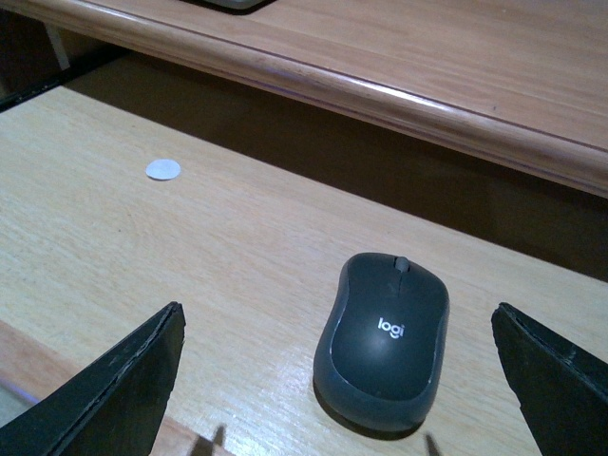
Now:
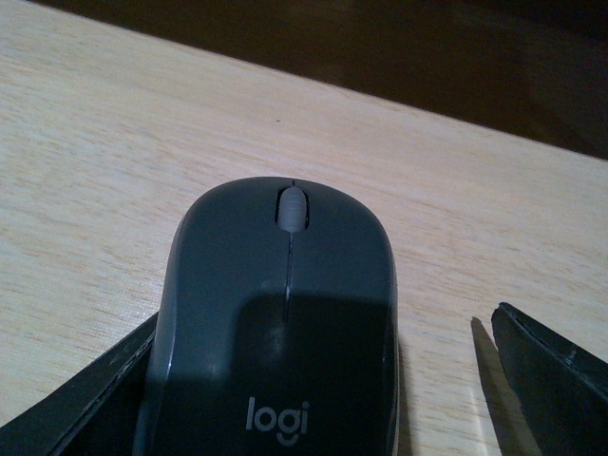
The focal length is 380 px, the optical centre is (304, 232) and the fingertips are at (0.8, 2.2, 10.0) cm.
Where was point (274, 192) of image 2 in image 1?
[392, 258]
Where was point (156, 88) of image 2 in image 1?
[324, 209]
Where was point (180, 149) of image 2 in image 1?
[336, 239]
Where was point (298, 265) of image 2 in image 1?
[404, 281]
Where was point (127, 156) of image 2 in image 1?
[310, 239]
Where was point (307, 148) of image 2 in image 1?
[403, 248]
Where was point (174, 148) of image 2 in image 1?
[333, 238]
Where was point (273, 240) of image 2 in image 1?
[392, 272]
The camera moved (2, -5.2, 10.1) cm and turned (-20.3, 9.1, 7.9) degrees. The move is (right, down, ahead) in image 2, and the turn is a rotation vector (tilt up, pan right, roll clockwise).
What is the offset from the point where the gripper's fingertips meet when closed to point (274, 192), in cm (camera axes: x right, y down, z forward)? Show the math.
In image 1: (392, 258)
Lens distortion: small
Without the rotation = (392, 258) rotated by (20.3, -9.1, -7.9) degrees = (325, 113)
Disparity in y = 113 - 192 = -79 px
Pixels from centre = 113 - 232 = -119 px
Depth = (focal length * move down - pixels from centre * move ahead) / disparity = (380 * (-5.2) - (-119) * 10.1) / (-79) = (-1976 - (-1201.9)) / (-79) = -774.1 / (-79) = 9.8 cm
Right of the camera = (x - centre x) * depth / focal length = (274 - 304) * 9.8 / 380 = -0.8 cm
Down from the camera = (y - centre y) * depth / focal length = (192 - 232) * 9.8 / 380 = -1.0 cm
Offset = (right, down, depth) - fingertips = (-0.8, -1.0, 9.8) - (0.8, 2.2, 10.0) = (-1.6, -3.2, -0.2) cm
If I closed now, would that point be between the fingertips? no
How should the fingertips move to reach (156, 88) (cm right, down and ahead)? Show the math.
In image 1: (324, 209)
Lens distortion: small
Without the rotation = (324, 209) rotated by (20.3, -9.1, -7.9) degrees = (248, 66)
Disparity in x = 248 - 156 = 92 px
Pixels from centre = 248 - 304 = -56 px
Depth = (focal length * move right - pixels from centre * move ahead) / disparity = (380 * 2 - (-56) * 10.1) / 92 = (760 - (-565.6)) / 92 = 1325.6 / 92 = 14.4 cm
Right of the camera = (x - centre x) * depth / focal length = (156 - 304) * 14.4 / 380 = -5.6 cm
Down from the camera = (y - centre y) * depth / focal length = (88 - 232) * 14.4 / 380 = -5.5 cm
Offset = (right, down, depth) - fingertips = (-5.6, -5.5, 14.4) - (0.8, 2.2, 10.0) = (-6.4, -7.7, 4.4) cm
If I closed now, would that point be between the fingertips? no
